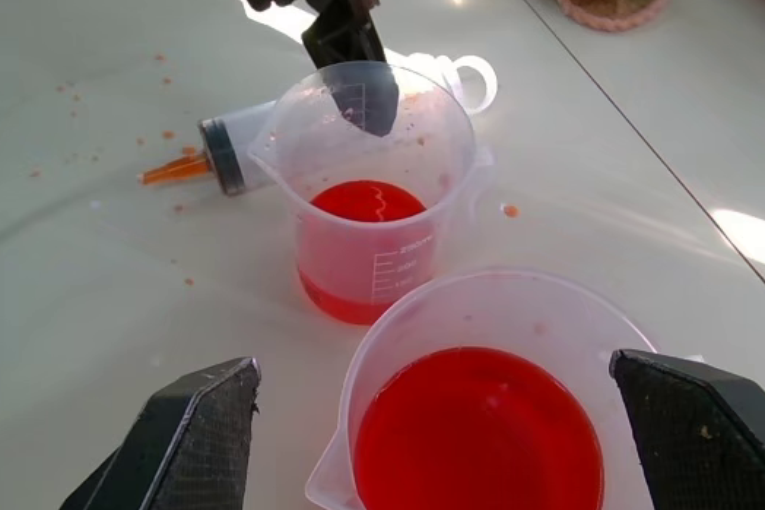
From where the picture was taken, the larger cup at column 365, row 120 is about 24 centimetres away.
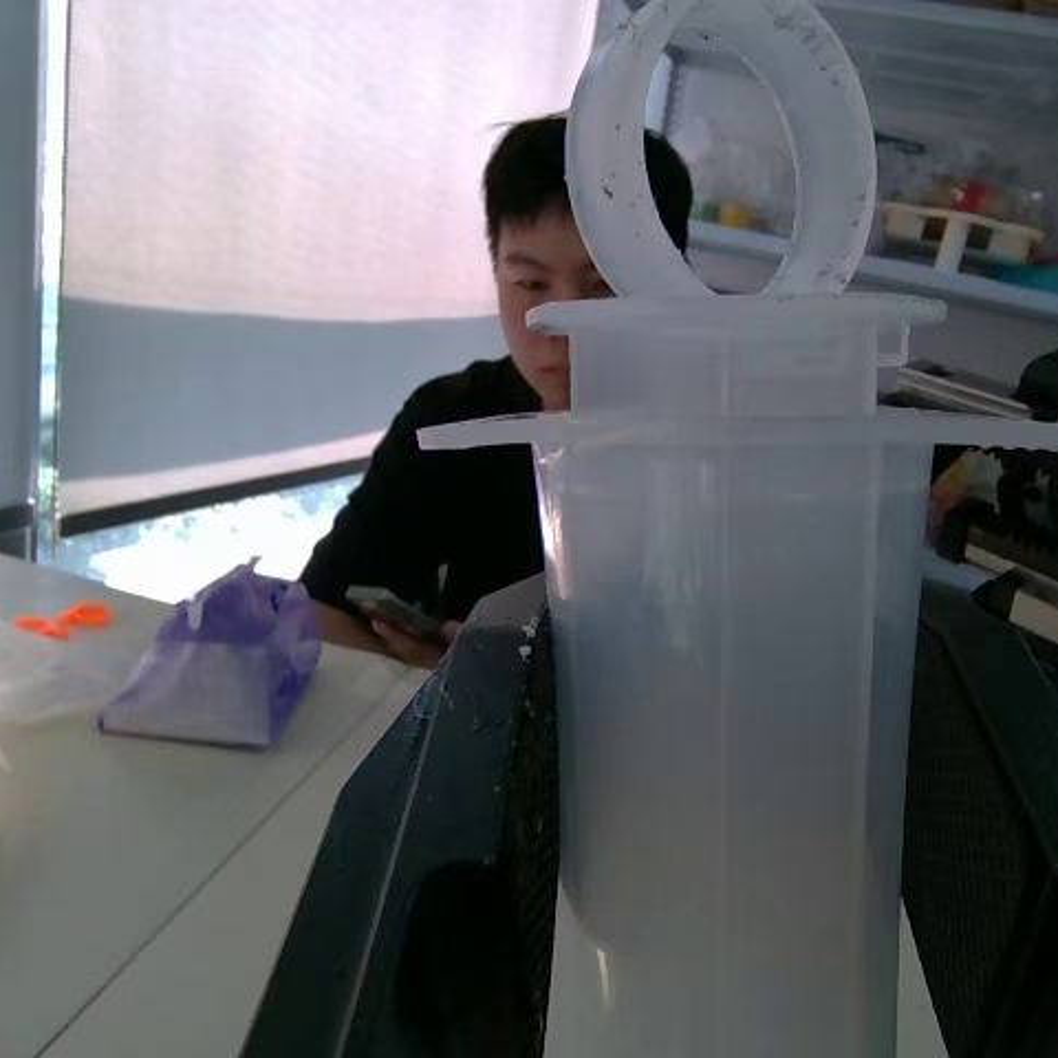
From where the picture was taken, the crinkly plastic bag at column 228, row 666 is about 52 centimetres away.
